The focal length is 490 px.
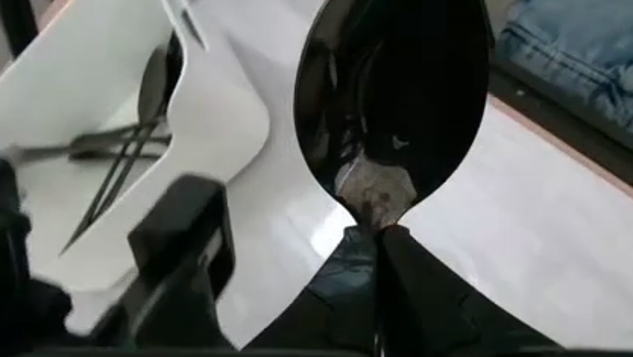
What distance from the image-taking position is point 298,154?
301 mm

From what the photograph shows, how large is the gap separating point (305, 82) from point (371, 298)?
0.05 m

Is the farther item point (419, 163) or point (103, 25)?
point (103, 25)

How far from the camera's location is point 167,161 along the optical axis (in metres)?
0.28

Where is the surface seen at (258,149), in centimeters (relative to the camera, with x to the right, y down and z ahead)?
(-3.7, -1.8, 31.4)

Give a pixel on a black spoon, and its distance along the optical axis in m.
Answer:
[393, 66], 0.097 m

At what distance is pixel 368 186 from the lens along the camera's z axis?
10.4cm

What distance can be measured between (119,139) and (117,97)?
0.131ft

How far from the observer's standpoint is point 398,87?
0.325ft

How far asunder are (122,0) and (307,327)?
1.168 feet

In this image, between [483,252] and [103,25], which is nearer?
[483,252]

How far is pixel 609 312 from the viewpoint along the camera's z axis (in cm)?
19.6

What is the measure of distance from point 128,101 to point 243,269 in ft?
0.59

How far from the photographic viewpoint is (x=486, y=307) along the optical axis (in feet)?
0.22

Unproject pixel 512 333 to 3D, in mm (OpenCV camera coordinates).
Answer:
(24, 19, 61)

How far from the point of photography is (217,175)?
308 mm

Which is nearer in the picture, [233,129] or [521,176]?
[521,176]

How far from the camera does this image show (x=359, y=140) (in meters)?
0.10
